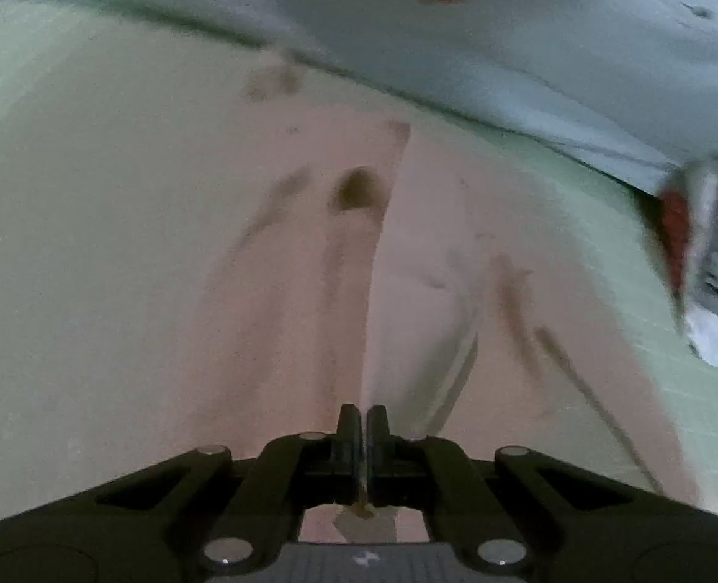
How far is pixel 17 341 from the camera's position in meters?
0.216

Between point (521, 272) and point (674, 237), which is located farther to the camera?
point (674, 237)

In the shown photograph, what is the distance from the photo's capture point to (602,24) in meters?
0.400

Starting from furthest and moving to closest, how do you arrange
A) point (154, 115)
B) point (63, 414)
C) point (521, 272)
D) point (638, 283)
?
1. point (638, 283)
2. point (521, 272)
3. point (154, 115)
4. point (63, 414)

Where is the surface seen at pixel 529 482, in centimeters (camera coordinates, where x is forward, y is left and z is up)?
(7.8, -3.2, -3.6)

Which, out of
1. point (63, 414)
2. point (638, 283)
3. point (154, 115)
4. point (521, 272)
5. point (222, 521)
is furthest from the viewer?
point (638, 283)

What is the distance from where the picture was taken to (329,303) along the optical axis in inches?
11.71

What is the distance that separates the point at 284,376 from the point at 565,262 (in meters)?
0.344

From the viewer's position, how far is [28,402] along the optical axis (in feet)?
0.659

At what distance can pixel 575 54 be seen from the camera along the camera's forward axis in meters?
0.449

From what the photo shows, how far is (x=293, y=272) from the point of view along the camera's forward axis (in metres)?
0.298

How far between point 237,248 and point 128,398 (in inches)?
4.71

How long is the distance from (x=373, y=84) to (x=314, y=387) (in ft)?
1.338

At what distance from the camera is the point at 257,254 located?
0.295m

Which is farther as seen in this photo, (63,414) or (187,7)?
(187,7)

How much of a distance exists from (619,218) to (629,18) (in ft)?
1.009

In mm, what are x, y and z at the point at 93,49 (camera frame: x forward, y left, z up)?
(391, 285, 262)

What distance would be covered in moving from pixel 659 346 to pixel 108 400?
54.4 cm

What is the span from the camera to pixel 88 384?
0.222 meters

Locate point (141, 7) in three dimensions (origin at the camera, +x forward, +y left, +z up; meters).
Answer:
(0.463, 0.277, 0.363)

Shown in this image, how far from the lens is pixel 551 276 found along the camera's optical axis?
17.34 inches

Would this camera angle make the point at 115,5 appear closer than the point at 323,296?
No

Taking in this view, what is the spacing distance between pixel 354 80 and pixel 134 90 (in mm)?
261
